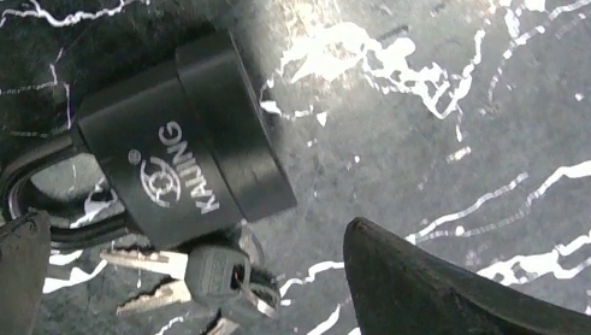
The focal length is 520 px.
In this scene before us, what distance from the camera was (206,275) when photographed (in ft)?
0.61

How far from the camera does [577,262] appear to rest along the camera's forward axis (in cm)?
25.1

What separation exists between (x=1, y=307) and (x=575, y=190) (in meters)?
0.21

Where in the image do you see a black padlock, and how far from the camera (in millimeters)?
[183, 156], 141 millimeters

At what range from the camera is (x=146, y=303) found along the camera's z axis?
0.646ft

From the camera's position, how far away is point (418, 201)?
208 mm

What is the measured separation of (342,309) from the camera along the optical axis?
0.751 feet

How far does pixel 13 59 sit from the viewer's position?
0.457 feet

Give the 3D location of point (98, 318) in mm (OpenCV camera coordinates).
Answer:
(-78, 60, 197)

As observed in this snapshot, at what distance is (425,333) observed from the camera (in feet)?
0.33

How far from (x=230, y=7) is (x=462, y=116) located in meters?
0.09

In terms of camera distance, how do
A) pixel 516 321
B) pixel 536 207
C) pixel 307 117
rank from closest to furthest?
pixel 516 321
pixel 307 117
pixel 536 207

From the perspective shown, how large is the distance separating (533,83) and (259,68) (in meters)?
0.10

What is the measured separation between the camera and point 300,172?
187 millimetres

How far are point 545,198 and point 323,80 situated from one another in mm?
112

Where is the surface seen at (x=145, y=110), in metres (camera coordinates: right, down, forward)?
(-0.040, -0.015, 0.134)

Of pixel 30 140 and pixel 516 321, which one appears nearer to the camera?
pixel 516 321
